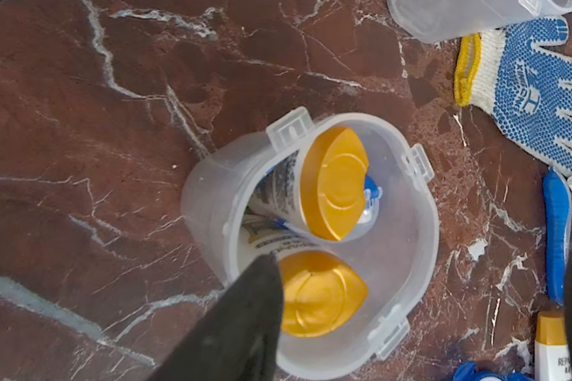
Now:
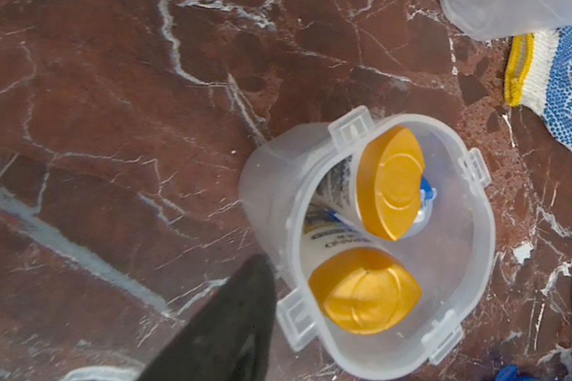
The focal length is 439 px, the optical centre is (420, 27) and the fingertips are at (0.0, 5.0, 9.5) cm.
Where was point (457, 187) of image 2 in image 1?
[402, 185]
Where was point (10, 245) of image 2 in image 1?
out of view
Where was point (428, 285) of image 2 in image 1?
[375, 284]
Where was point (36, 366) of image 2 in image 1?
out of view
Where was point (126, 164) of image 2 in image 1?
[54, 186]
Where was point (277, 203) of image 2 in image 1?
[219, 213]
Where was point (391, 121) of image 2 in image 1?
[331, 121]
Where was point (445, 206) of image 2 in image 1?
[391, 204]
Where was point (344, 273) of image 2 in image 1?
[287, 277]
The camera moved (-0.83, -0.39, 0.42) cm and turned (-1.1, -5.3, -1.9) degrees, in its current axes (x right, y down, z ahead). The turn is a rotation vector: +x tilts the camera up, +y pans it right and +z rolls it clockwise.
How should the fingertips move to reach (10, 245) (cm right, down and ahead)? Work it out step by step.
In image 1: out of view, so can't triangulate
Estimated depth ≈ 20.3 cm
Right of the camera ≈ -19.0 cm
Down from the camera ≈ 9.5 cm
Offset = (right, down, depth) - fingertips = (-19.0, 9.5, 20.3) - (0.0, 5.0, 9.5) = (-19.0, 4.5, 10.8) cm
Would the fingertips close on that exact spot? no
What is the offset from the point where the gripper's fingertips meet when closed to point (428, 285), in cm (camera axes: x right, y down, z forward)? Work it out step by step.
In image 1: (375, 284)
Lens distortion: small
Without the rotation = (375, 284) rotated by (1.1, 5.3, 1.9) degrees = (408, 270)
Shift in x = 408 - 428 = -20 px
Pixels from centre = 408 - 420 = -12 px
Depth = (focal length * move right - pixels from centre * move ahead) / shift = (439 * (-0.83) - (-12) * 0.42) / (-20) = (-364.37 - (-5.04)) / (-20) = -359.33 / (-20) = 18.0 cm
Right of the camera ≈ 0.3 cm
Down from the camera ≈ 10.0 cm
Offset = (right, down, depth) - fingertips = (0.3, 10.0, 18.0) - (0.0, 5.0, 9.5) = (0.3, 5.0, 8.5) cm
Would the fingertips close on that exact spot? no
